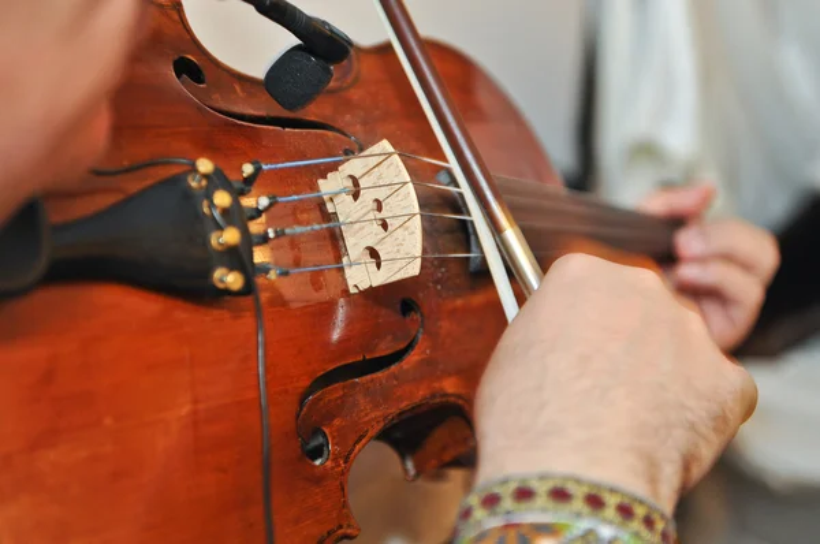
Question: Before I go further, how long is the violin bridge @ (376, 219)? Reply in plain English.
Answer: I'd put the violin bridge @ (376, 219) at 1.6 in.

Question: Who's closer to the camera, the violin neck or the violin bridge @ (376, 219)? Reply in plain English.
Answer: The violin bridge is nearer.

